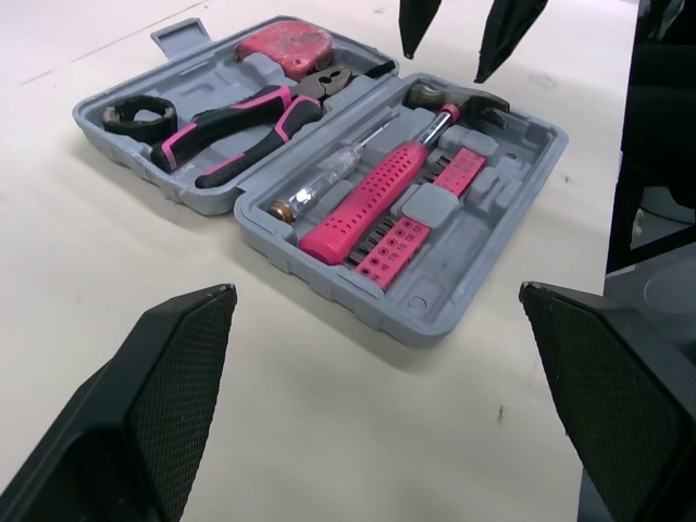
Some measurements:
Straight-line distance, point (633, 338) to the pink bit strip @ (408, 223): 0.150 metres.
Straight-line distance, point (643, 338) to point (679, 296): 0.314 metres.
Straight-line distance, point (378, 365) to point (439, 351): 0.028 metres.
Straight-line distance, point (477, 332) to point (116, 149): 0.209 metres.
The pink bit strip @ (408, 223) lies at roughly 0.212 metres from the camera.
